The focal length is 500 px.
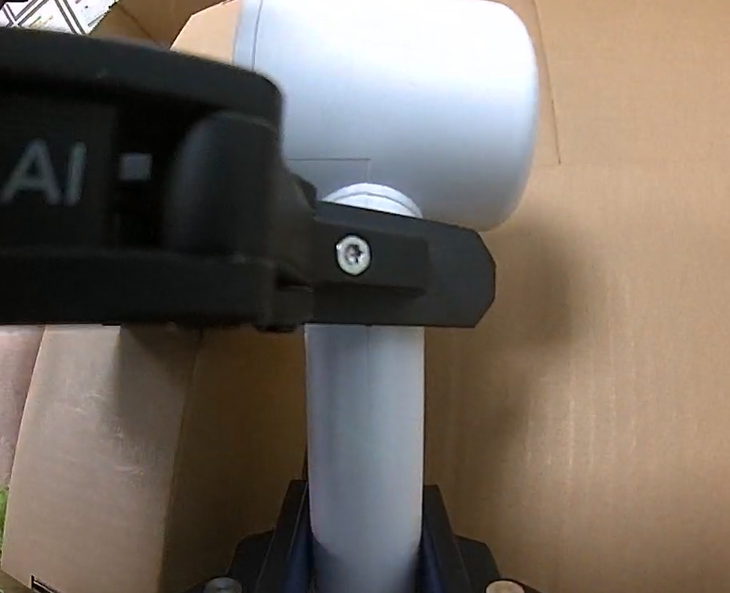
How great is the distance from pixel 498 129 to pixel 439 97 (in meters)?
0.01

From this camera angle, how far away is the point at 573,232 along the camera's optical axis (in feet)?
0.53

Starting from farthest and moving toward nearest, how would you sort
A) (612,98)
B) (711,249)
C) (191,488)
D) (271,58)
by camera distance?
(612,98) > (711,249) > (191,488) > (271,58)

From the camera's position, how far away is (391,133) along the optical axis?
9.4 cm

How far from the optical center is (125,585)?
0.10m

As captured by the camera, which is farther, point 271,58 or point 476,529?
point 476,529

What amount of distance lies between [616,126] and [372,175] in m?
0.14

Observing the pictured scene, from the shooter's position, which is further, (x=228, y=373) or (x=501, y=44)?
(x=228, y=373)

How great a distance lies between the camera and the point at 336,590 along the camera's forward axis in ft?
0.32

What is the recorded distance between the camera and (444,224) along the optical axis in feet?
0.33

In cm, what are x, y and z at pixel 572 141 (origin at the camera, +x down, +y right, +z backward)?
(-6.4, 8.2, -17.8)

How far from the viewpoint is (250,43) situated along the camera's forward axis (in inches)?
3.44

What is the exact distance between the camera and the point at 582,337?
146mm

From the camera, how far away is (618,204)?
160 millimetres

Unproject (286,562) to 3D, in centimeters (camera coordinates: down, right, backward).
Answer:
(5.3, -1.6, -8.8)

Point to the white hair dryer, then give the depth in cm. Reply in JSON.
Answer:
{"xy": [384, 82], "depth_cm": 9.1}

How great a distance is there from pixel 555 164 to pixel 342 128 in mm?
117

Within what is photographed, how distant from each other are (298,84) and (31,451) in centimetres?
13.5
